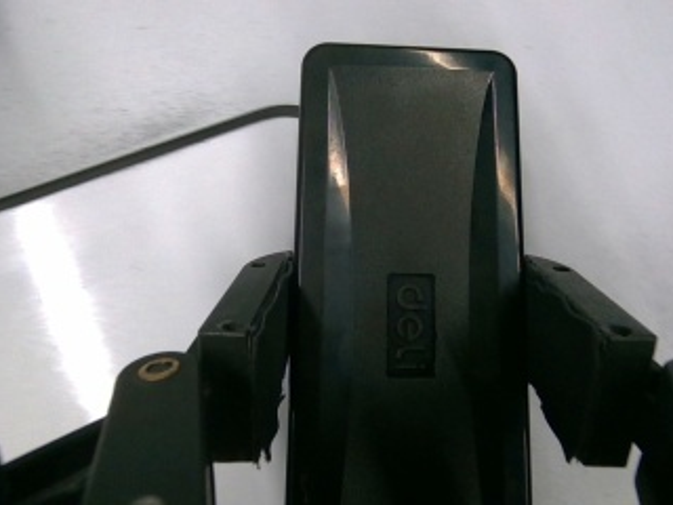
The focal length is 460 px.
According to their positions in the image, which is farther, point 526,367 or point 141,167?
point 141,167

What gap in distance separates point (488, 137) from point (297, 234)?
0.041 meters

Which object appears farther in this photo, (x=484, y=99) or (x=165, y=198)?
(x=165, y=198)

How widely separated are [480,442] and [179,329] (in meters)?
0.077

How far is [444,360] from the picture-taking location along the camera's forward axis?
80 millimetres

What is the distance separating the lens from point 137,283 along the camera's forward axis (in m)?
0.118

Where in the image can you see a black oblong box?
(406, 211)

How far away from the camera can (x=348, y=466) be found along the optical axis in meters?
0.078

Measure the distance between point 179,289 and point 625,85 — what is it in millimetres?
153

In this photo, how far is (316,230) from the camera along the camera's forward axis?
0.279 ft

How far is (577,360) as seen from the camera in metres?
0.066

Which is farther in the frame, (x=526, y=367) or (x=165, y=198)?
(x=165, y=198)

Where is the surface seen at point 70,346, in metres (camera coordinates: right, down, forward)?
(-0.065, 0.023, 0.114)

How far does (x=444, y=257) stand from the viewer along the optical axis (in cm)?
8.4

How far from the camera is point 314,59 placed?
90 millimetres

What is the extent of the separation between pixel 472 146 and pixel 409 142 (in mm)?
12

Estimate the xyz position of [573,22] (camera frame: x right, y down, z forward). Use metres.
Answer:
(0.079, -0.077, 0.147)

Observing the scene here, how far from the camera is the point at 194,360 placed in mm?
62
